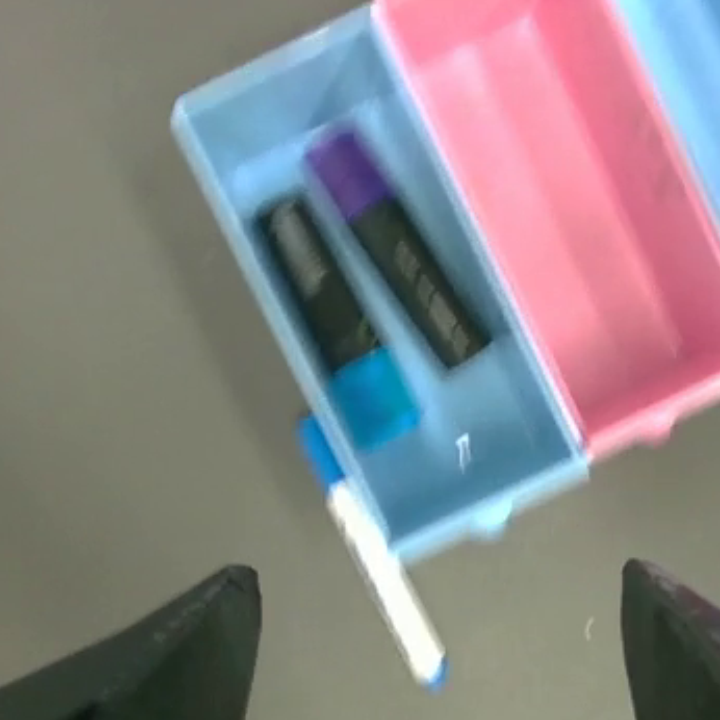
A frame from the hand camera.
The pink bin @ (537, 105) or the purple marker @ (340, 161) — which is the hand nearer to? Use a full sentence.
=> The fingertips lie closer to one of the pink bin and the purple marker @ (340, 161): the purple marker.
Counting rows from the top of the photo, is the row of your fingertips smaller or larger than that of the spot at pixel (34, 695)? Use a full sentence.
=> The row number is smaller for the fingertips.
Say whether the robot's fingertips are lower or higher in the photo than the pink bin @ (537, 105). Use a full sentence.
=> The robot's fingertips are lower in the photo.
